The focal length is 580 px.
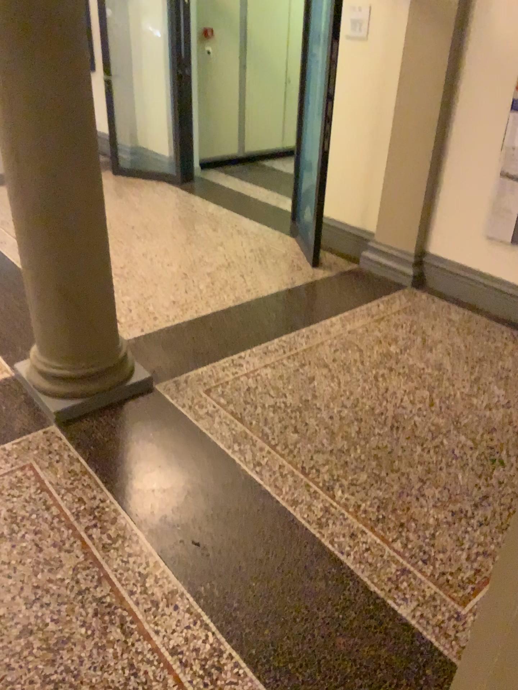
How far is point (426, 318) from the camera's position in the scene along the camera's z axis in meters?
3.86

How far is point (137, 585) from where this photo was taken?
200cm

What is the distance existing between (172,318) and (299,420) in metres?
1.29

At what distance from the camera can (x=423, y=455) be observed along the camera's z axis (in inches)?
103

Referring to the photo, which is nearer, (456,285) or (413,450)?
(413,450)

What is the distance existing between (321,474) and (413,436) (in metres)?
0.53

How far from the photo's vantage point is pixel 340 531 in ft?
7.29

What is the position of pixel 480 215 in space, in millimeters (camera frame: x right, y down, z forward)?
(1466, -805, 3811)

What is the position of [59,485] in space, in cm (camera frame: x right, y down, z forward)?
(-83, 61, 240)

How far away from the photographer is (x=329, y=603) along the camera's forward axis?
1952mm

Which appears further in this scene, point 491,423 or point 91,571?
point 491,423

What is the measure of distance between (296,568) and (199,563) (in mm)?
350

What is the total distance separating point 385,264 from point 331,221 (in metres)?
0.75

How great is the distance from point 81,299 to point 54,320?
6.2 inches

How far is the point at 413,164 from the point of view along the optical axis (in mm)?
4051

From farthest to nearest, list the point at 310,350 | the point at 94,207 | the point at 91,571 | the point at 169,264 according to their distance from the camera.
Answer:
the point at 169,264
the point at 310,350
the point at 94,207
the point at 91,571

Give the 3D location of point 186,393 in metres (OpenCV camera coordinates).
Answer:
(-0.37, 0.29, 3.00)

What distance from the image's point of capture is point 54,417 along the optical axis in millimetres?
2762

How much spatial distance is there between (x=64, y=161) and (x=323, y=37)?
293cm

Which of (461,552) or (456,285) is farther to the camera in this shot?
(456,285)

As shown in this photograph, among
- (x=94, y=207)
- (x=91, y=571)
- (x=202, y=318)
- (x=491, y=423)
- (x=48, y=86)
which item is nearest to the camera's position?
(x=91, y=571)

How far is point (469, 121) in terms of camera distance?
370 centimetres

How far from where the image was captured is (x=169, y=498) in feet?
7.73
